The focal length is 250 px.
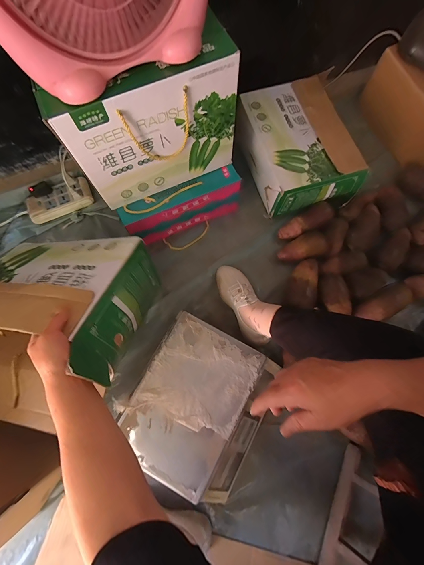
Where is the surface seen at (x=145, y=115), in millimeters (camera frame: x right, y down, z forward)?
(-126, -316, 483)

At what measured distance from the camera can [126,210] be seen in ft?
2.167

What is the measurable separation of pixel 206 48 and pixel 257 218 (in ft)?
1.463

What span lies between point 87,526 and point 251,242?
2.316ft

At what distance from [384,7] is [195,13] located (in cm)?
70.7

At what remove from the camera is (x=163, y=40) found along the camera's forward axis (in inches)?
16.38

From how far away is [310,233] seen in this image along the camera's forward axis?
2.450 ft

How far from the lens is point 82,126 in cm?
44.6

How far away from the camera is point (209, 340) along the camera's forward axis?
60.6cm

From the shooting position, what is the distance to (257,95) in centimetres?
75.5

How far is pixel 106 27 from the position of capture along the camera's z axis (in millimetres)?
367

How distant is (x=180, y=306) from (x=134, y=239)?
0.883 feet

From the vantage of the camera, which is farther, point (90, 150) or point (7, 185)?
point (7, 185)

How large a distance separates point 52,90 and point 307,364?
1.812 ft

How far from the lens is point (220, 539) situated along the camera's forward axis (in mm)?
595

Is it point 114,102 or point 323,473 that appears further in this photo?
point 323,473

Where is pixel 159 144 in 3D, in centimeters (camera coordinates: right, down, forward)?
(-11.3, -29.6, 54.8)

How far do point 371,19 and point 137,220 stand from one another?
92.3cm

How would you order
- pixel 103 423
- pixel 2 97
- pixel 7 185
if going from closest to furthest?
pixel 103 423
pixel 2 97
pixel 7 185

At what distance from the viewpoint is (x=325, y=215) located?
2.554 feet

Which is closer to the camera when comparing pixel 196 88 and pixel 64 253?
pixel 196 88

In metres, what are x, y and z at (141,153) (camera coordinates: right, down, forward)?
(-0.150, -0.275, 0.544)

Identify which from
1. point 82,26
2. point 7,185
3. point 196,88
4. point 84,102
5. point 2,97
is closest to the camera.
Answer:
point 82,26
